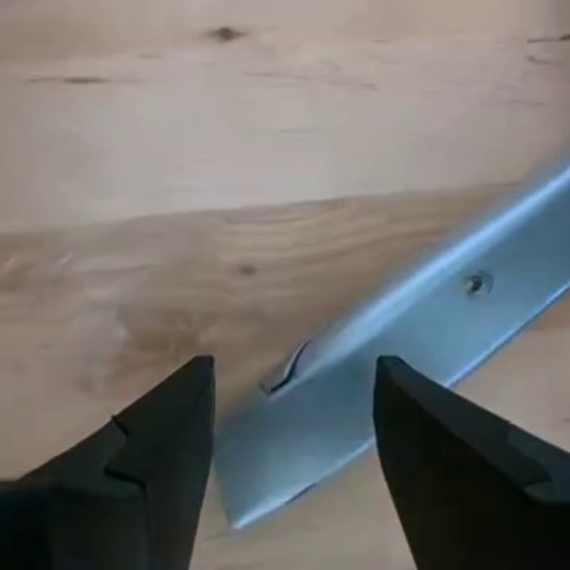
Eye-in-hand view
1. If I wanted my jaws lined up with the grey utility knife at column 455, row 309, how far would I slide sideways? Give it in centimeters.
It comes to 4.4 cm to the right.
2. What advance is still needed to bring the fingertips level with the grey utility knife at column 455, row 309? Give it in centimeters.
Approx. 2.7 cm.
